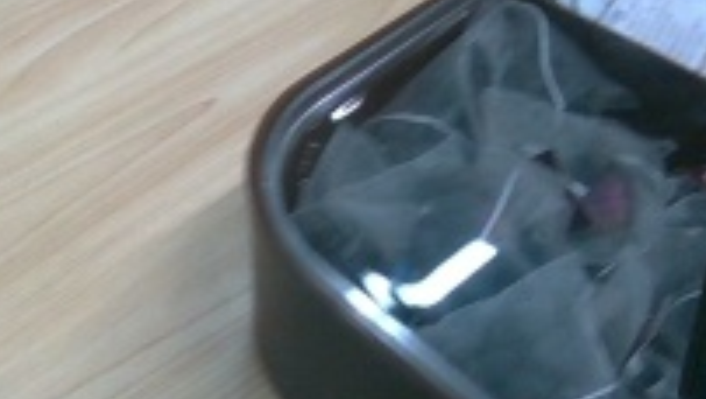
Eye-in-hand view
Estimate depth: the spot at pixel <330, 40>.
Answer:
0.299 m.
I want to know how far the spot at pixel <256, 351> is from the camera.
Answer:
0.208 m.
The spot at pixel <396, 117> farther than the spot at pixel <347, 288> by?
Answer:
0.056 m.
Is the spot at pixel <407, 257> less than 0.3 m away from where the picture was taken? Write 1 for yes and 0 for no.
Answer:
1
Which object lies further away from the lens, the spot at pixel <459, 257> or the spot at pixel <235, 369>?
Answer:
The spot at pixel <235, 369>.
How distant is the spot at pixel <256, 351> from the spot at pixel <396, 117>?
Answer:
0.074 m.
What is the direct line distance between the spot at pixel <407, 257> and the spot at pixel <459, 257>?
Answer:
0.011 m.
